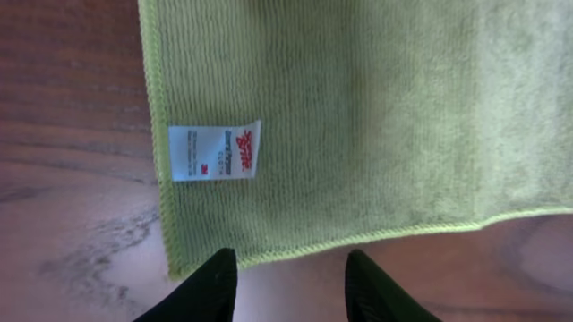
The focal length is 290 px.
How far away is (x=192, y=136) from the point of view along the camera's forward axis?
11.0 cm

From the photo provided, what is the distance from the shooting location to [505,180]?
5.69 inches

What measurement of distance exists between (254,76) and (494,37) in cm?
11.5

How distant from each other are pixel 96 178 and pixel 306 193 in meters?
0.081

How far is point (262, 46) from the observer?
0.114 metres

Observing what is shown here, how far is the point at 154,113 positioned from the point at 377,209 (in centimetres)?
10.0

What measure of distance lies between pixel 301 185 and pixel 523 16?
0.134 meters

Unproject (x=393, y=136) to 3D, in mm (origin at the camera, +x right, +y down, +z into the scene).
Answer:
(46, -11, 128)

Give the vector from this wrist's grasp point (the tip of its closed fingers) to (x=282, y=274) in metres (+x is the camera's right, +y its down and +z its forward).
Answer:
(-0.002, 0.017, 0.035)

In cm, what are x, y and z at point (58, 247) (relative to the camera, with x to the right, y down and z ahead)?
(-8.7, 3.3, 10.9)

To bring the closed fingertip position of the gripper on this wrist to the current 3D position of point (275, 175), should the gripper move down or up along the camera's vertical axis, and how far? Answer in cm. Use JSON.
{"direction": "up", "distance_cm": 2.8}

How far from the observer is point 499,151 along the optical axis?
0.141 meters

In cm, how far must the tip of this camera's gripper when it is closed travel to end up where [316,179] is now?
4.0

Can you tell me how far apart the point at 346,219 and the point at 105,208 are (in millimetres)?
98

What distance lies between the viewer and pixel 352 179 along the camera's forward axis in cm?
12.6

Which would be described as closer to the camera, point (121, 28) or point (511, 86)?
point (121, 28)

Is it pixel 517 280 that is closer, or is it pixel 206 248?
pixel 206 248

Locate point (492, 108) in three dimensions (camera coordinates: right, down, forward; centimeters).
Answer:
(9.7, -2.5, 13.8)

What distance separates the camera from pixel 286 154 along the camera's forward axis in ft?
0.389

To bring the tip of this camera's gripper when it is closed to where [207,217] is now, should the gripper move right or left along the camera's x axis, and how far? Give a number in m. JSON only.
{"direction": "left", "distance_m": 0.031}

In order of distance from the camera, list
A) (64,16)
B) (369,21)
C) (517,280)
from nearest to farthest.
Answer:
(64,16) < (369,21) < (517,280)

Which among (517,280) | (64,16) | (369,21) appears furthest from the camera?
(517,280)

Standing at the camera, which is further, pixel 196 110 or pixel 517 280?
pixel 517 280

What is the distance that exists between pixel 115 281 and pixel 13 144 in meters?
0.062

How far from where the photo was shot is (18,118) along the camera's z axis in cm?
10.1

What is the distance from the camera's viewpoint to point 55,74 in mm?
101

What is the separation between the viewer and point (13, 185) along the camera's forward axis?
0.103 meters
